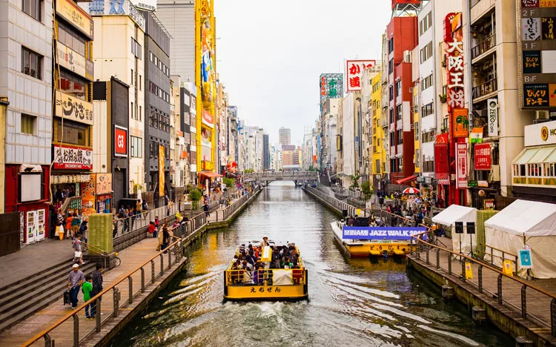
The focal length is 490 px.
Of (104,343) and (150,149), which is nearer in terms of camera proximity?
(104,343)

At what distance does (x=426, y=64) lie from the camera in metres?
58.7

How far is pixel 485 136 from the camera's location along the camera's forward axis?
38.0 metres

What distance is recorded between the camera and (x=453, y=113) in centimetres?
4169

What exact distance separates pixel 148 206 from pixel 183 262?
98.3 ft

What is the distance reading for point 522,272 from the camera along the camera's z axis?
21.7m

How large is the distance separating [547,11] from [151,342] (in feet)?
97.7

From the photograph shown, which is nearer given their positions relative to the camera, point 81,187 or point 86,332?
point 86,332

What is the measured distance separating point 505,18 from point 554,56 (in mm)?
5210

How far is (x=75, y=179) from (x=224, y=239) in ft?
48.3

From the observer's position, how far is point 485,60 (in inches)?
1508

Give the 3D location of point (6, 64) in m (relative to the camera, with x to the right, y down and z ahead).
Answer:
(-14.56, -5.82, 26.00)

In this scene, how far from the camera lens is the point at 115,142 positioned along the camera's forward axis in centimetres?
4750

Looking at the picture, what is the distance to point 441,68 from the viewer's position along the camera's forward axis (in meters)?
53.8

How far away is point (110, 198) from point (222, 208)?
26380mm

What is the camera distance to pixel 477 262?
2031cm

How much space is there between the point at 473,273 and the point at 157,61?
53217mm

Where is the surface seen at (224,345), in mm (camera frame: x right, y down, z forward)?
(-1859, 6044, 17016)

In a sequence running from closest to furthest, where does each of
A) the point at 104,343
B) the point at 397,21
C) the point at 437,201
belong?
the point at 104,343 < the point at 437,201 < the point at 397,21

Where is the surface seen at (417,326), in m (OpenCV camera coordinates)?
(5.42, 5.97, 18.94)

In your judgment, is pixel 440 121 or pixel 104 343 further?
pixel 440 121

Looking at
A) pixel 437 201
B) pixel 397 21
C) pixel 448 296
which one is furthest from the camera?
pixel 397 21

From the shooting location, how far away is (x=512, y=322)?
54.0 feet
